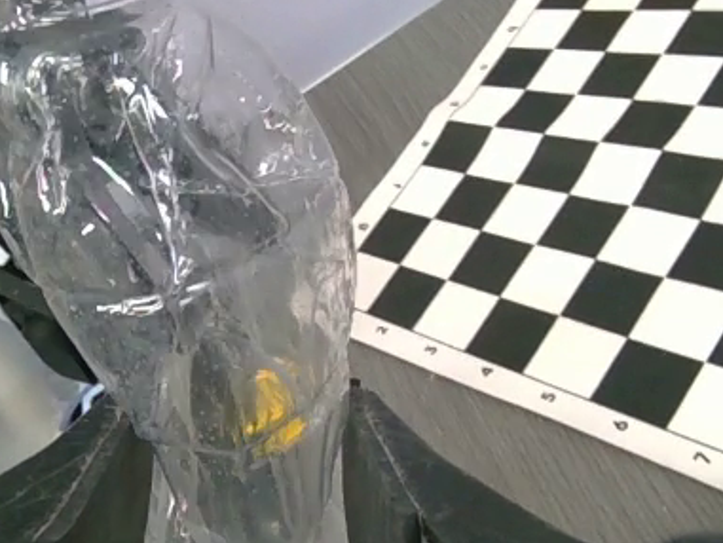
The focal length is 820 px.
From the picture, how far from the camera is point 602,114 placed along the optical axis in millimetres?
506

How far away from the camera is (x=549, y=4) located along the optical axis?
0.595 m

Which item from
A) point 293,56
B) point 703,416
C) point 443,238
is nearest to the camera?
point 703,416

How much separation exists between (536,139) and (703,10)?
0.122m

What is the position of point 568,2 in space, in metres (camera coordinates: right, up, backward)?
(0.137, 0.181, -0.584)

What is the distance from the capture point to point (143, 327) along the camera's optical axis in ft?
0.389

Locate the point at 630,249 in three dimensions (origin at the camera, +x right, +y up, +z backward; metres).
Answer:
(0.135, 0.010, -0.436)

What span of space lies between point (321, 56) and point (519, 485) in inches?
18.49

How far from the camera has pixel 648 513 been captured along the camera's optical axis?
35.1cm

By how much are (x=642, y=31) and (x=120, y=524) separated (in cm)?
50.8

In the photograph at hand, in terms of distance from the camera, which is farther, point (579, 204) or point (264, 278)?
point (579, 204)

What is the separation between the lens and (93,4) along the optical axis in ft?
0.373

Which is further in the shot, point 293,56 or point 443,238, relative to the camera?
point 293,56

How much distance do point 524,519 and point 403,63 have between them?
1.903 ft

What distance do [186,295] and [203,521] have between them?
0.151ft

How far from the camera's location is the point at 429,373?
0.446 m

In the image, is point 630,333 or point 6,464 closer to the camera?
point 630,333

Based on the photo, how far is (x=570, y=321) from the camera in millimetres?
425

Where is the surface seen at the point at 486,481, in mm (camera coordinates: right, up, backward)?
(58, -100, -393)

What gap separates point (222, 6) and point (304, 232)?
612 millimetres

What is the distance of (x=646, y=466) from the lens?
1.196ft

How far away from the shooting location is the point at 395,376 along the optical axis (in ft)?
1.492

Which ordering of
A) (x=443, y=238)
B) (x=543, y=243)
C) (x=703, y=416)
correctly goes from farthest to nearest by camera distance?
(x=443, y=238), (x=543, y=243), (x=703, y=416)
